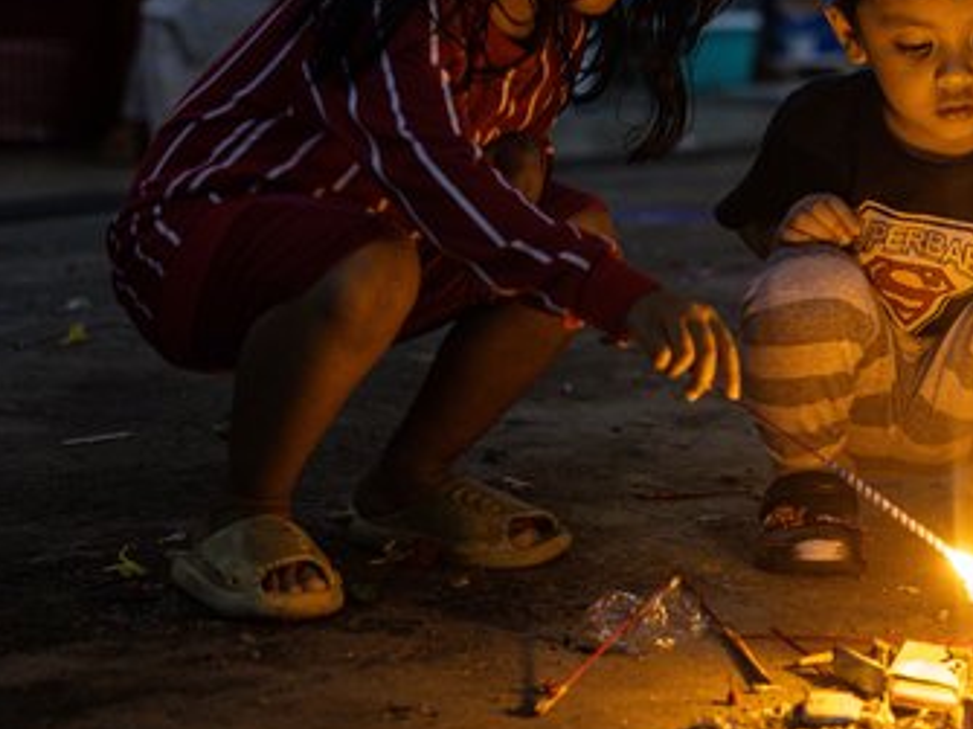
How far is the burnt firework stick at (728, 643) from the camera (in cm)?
267.8
